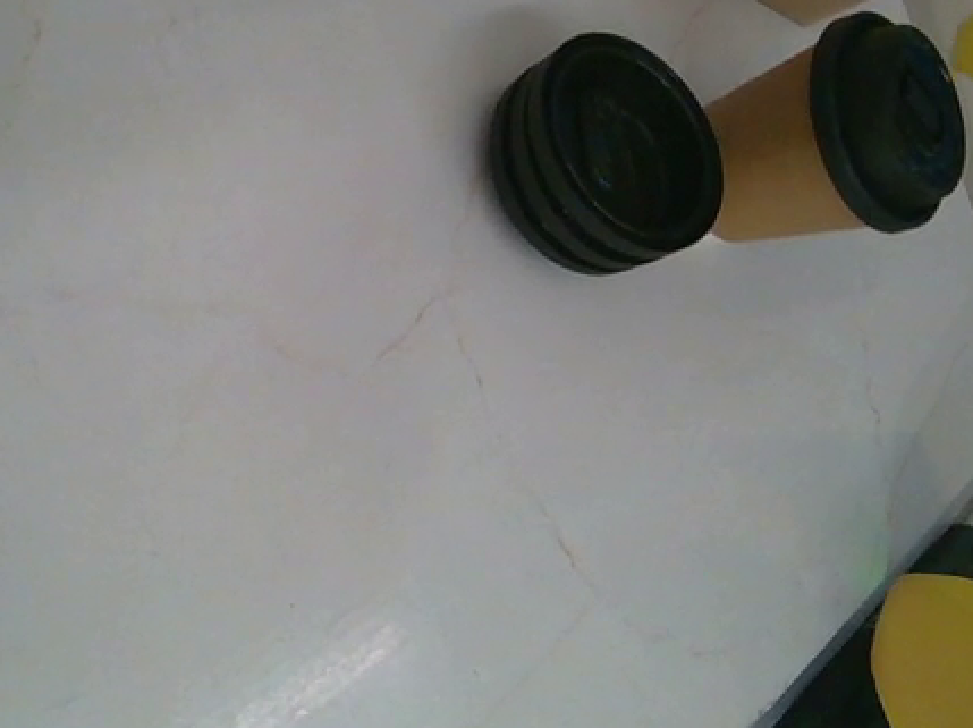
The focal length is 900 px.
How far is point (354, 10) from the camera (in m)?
0.330
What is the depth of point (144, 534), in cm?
25.6
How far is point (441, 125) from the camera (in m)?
0.344
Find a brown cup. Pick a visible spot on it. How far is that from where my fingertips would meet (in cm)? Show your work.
Where the fingertips would meet: at (429, 625), depth ≈ 9.4 cm
Brown cup: at (838, 141), depth ≈ 33.1 cm
Forward = object depth − fingertip depth = 33.1 − 9.4 = 23.7 cm
Right of the fingertips ≈ 15.6 cm
Down from the fingertips ≈ -9.1 cm
Distance = √(forward² + right² + down²) = √(23.7² + 15.6² + (-9.1)²) = 29.8 cm
